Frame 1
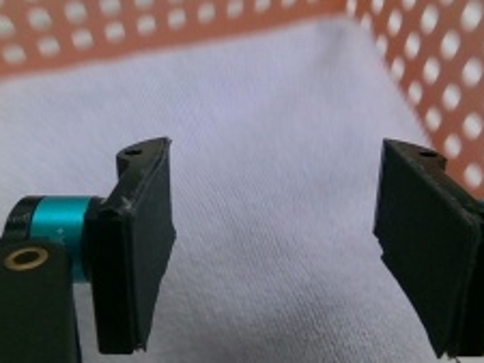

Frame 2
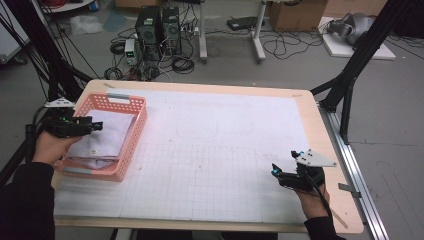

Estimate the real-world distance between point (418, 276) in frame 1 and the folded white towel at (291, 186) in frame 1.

~12.4 cm

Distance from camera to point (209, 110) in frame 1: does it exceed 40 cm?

no

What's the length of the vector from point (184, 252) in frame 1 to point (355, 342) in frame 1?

~7.6 cm

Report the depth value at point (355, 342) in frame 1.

~18.6 cm

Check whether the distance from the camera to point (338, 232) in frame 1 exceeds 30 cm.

no

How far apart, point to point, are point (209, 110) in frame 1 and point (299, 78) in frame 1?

~5.1 cm

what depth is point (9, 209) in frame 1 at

~19.1 cm

